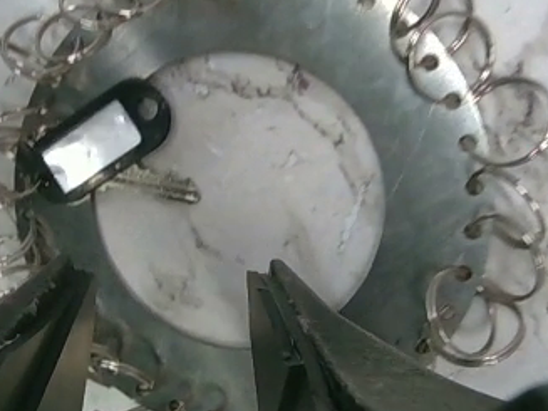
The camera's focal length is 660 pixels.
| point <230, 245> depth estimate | 0.19 m. |
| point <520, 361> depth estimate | 0.18 m. |
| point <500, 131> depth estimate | 0.18 m. |
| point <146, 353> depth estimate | 0.20 m. |
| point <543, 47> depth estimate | 0.17 m. |
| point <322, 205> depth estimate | 0.19 m. |
